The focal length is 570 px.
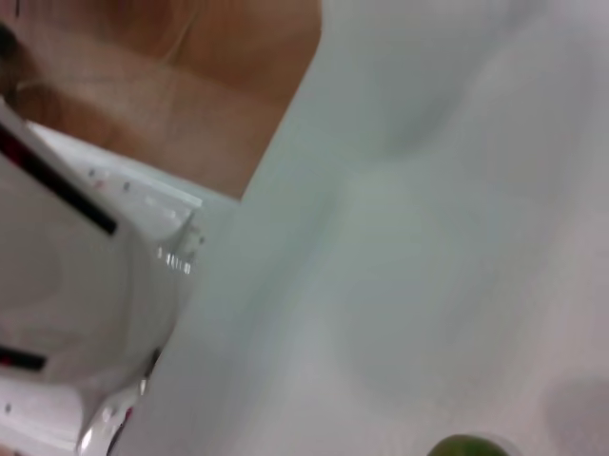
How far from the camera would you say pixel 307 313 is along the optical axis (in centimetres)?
24.0

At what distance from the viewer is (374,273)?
0.798ft

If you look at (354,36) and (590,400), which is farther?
(354,36)

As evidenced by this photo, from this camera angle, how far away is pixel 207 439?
0.748ft

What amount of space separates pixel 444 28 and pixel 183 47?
2.506 feet

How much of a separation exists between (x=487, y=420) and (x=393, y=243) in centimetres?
7.8

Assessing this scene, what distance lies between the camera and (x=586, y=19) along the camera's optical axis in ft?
0.876

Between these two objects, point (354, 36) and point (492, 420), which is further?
point (354, 36)

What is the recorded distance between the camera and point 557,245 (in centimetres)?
24.2

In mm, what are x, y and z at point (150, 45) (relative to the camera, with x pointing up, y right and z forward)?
(307, -264, 958)

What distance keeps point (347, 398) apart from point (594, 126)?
158 mm

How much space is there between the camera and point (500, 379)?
229mm

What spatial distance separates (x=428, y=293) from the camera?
0.240 metres

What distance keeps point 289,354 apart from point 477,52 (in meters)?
0.161

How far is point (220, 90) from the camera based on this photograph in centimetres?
92.6

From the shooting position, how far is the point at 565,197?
0.247 m

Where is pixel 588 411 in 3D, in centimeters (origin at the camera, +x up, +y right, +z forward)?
(-6.9, 10.6, 22.2)

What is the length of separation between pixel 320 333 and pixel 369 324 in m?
0.021

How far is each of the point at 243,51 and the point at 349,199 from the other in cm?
75.6

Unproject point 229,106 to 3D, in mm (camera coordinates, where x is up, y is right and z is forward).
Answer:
(197, -129, 917)
